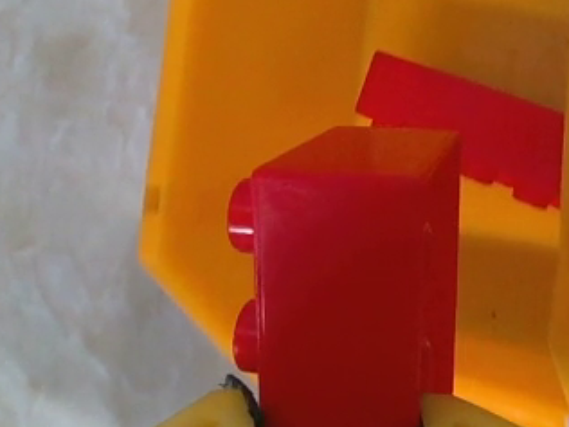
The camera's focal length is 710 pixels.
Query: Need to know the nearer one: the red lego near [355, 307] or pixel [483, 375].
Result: The red lego near [355, 307].
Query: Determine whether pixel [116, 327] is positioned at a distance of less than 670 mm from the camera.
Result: Yes.
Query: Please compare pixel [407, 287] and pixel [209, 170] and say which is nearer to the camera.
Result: Pixel [407, 287].
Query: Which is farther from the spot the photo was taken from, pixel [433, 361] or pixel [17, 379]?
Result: Pixel [17, 379].
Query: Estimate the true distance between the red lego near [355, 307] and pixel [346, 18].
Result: 172 mm.
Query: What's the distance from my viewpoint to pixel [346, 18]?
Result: 232 mm.
